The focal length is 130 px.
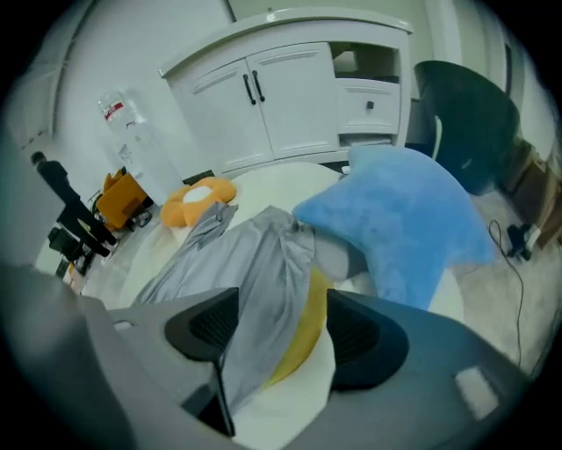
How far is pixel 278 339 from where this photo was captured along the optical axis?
143mm

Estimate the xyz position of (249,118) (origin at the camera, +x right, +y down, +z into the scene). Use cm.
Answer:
(-13.0, -44.0, 44.8)

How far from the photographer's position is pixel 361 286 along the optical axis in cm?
17.7

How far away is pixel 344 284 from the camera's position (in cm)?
20.0

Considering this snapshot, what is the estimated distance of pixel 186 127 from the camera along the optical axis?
807mm

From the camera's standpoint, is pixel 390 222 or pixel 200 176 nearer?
pixel 390 222

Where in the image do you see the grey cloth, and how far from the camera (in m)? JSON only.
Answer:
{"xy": [263, 272], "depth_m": 0.208}

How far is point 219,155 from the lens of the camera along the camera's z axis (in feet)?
1.87

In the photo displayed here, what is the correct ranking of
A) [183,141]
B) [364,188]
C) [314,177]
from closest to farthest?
[364,188], [314,177], [183,141]

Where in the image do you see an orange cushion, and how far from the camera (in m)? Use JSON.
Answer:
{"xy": [197, 198], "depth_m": 0.434}

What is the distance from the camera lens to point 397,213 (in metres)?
0.13

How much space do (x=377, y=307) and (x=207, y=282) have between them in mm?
242

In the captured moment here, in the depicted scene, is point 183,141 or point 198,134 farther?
point 183,141

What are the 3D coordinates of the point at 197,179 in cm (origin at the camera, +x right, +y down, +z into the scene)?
(-88.9, -48.5, 121.9)

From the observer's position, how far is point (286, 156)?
1.887 feet

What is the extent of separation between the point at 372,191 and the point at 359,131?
1.670 ft

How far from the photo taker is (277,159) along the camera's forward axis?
588 millimetres

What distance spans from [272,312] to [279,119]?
620 millimetres

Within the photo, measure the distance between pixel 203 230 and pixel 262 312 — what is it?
0.962 ft
